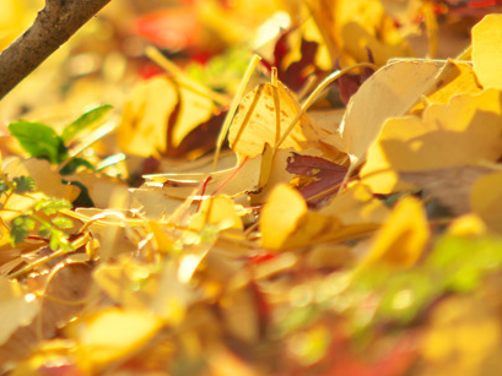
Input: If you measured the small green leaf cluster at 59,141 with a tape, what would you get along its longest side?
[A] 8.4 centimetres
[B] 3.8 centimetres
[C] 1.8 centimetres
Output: [B]
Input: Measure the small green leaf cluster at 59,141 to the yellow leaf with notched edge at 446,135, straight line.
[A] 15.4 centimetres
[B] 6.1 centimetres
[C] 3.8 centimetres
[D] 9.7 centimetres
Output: [A]
